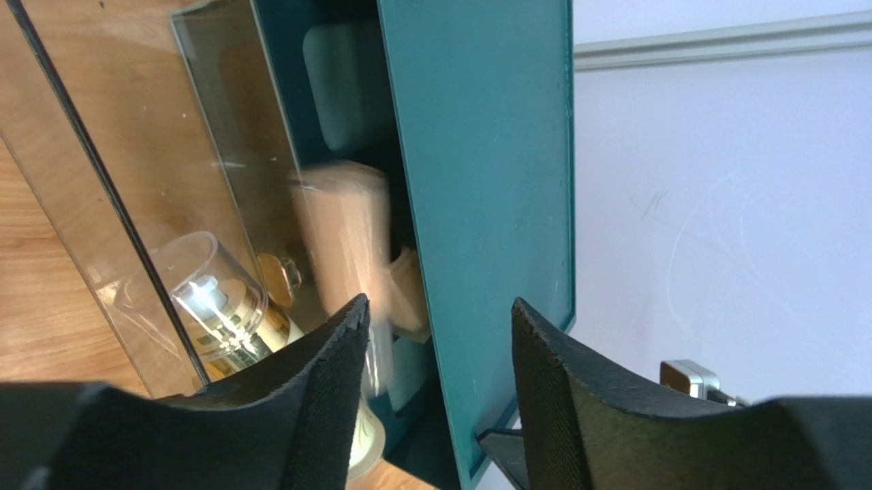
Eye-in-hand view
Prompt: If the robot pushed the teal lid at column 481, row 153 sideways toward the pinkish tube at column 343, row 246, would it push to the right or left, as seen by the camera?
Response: left

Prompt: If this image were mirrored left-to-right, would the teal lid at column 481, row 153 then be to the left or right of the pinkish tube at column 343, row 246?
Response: left

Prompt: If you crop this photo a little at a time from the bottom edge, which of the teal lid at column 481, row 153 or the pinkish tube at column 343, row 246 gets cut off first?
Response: the pinkish tube

